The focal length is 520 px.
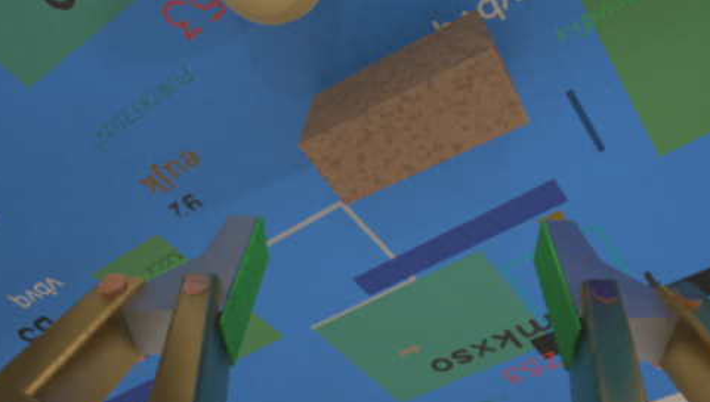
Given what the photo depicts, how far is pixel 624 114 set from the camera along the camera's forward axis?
0.601 feet

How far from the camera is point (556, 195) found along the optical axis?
20.9 cm

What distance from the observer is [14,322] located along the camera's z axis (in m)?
0.28

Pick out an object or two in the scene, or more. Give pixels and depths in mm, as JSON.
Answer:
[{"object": "box", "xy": [411, 110], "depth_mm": 149}]

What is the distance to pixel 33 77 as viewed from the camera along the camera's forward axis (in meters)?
0.19

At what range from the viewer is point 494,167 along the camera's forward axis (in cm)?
20.3

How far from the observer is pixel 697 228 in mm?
215

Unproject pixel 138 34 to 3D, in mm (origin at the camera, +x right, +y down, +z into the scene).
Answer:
(-74, -58, 180)

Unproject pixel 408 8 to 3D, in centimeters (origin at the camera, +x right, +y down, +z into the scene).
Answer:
(1.9, -6.5, 16.6)

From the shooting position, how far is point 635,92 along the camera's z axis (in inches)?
6.98

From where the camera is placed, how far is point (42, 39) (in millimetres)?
185
